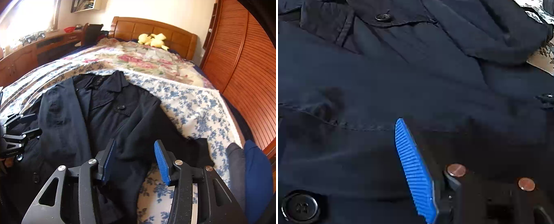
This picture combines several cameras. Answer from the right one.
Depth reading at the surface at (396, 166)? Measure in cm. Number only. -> 16.9
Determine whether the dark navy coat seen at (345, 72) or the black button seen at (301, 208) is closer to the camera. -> black button
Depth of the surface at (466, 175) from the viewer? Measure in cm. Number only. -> 8.5
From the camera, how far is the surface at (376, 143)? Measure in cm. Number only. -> 18.1
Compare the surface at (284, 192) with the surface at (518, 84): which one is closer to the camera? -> surface at (284, 192)
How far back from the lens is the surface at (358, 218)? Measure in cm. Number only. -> 13.7
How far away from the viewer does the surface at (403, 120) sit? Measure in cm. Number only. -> 12.0
